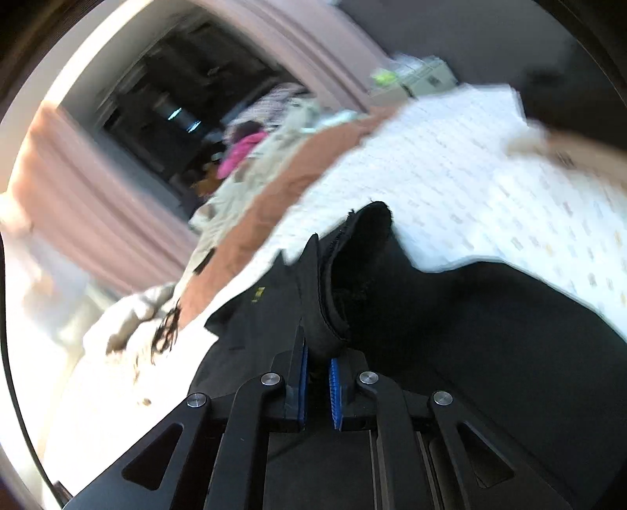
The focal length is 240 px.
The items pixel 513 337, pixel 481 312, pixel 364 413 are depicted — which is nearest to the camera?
pixel 364 413

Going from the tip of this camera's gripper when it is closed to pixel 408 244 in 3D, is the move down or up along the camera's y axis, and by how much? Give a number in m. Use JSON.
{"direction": "up", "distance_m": 0.066}

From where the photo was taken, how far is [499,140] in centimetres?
22.8

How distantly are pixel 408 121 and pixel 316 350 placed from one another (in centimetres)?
59.5

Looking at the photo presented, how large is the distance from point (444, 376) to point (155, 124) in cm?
189.5

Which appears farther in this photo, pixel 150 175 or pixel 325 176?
pixel 150 175

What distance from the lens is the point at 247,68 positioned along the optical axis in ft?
5.311

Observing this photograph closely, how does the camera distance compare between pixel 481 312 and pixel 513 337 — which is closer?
pixel 513 337

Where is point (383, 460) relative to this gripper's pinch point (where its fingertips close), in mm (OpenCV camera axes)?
(15, 10, -86)

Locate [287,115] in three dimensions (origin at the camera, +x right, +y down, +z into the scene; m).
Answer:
(-0.190, -0.962, 1.291)

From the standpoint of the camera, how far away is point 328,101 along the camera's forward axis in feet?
3.847

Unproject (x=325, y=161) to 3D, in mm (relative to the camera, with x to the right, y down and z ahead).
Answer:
(20, -272, 571)

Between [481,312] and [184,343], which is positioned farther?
[184,343]

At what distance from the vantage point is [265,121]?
129.0 cm

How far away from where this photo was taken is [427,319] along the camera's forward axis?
176mm

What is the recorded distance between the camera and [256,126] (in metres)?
1.328

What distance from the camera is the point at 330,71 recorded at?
1.058 meters

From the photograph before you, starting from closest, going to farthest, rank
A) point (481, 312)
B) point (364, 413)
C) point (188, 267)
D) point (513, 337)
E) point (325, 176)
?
point (364, 413) < point (513, 337) < point (481, 312) < point (325, 176) < point (188, 267)

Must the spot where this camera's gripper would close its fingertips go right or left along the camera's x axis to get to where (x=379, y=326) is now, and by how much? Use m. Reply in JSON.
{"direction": "right", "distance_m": 0.054}

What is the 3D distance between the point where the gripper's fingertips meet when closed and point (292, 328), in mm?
189

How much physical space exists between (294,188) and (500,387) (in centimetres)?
56.9

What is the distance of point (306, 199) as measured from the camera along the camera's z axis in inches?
22.18

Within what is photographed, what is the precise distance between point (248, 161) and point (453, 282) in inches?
55.52

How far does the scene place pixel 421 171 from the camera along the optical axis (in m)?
0.331

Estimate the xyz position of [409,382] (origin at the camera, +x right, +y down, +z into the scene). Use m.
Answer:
(0.069, 0.085, 0.158)

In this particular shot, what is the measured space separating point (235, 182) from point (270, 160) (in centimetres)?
49.1

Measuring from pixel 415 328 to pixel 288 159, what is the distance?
732 millimetres
